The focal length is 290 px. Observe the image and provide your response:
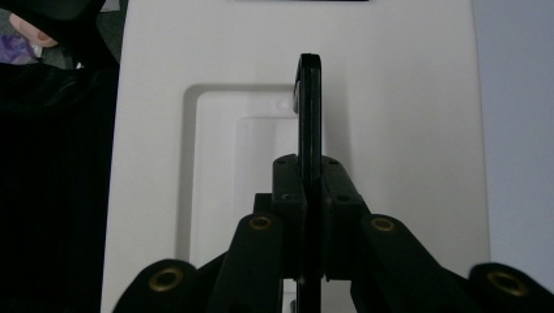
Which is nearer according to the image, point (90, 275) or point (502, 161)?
point (502, 161)

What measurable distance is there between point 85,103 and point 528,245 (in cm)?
54.0

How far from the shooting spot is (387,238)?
0.065 m

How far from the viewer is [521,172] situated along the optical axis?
282 millimetres

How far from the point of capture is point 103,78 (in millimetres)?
409

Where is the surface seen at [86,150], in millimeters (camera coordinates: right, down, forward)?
(-247, -7, 368)

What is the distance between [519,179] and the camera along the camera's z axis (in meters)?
0.281

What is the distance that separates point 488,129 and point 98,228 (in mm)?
455

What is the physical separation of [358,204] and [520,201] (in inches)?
11.82

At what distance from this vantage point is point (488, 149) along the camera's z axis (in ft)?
0.947

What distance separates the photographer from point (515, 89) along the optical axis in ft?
0.979

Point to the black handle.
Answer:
(310, 111)

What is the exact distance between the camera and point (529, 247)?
26.8cm

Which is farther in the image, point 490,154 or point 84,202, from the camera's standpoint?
point 84,202

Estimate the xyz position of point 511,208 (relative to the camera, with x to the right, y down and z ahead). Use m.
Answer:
(0.231, 0.051, 0.277)

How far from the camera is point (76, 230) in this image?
0.344 meters

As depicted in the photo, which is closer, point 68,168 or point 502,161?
point 502,161

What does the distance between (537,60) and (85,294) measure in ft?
1.876
